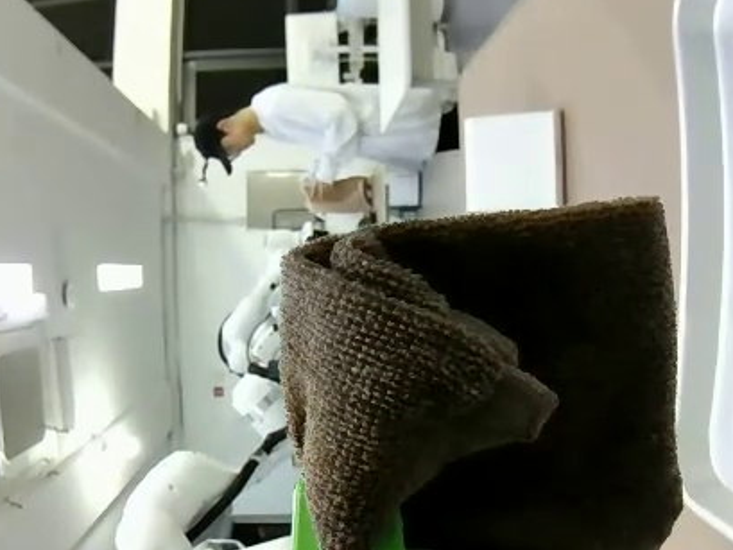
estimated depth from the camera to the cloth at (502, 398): 0.114 m
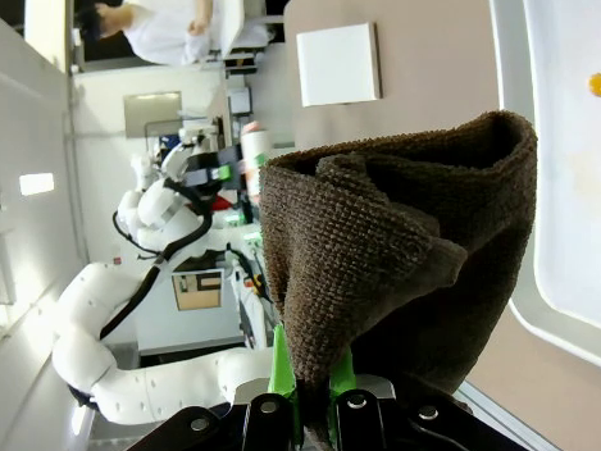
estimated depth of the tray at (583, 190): 0.303 m
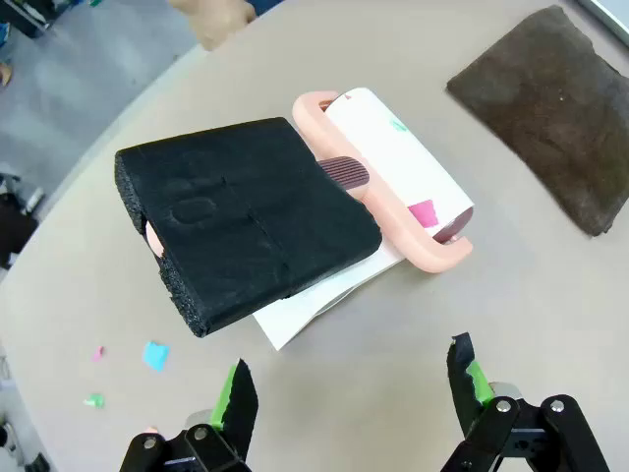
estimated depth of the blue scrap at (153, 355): 0.260 m
